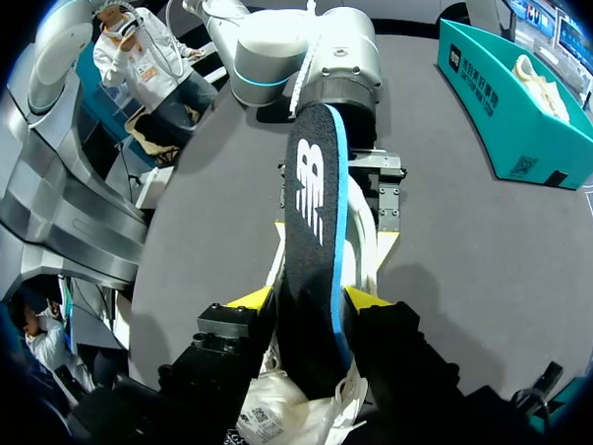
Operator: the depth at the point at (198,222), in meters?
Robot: Around 0.318 m.
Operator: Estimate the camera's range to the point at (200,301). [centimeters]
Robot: Around 26.0 cm.
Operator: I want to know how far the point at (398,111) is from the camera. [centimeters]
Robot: Around 29.1 cm.
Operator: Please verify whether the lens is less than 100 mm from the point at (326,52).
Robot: No.
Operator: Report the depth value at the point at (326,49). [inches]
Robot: Around 7.3 in.
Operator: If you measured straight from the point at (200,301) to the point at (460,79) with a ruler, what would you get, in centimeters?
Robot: Around 59.8 cm.
